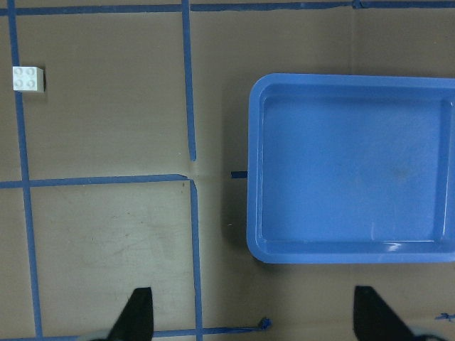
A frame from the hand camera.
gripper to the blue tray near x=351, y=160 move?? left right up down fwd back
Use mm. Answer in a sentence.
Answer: I can touch the blue tray with my fingertips by moving 168 millimetres right, 37 millimetres up and 341 millimetres forward.
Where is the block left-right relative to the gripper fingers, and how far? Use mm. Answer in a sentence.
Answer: The left/right gap between the gripper fingers and the block measures 290 millimetres left.
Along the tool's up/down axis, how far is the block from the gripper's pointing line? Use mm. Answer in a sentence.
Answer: The vertical component of the block's offset from the gripper axis, in the wrist image, is 152 millimetres up.
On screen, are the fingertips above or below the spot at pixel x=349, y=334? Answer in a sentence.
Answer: In the image, the fingertips are above the spot at pixel x=349, y=334.
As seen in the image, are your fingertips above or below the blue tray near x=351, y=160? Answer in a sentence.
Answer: In the image, the fingertips are below the blue tray near x=351, y=160.
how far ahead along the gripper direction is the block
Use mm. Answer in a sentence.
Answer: Moving straight along its axis, the tool tip reaches the level of the block after 304 millimetres.
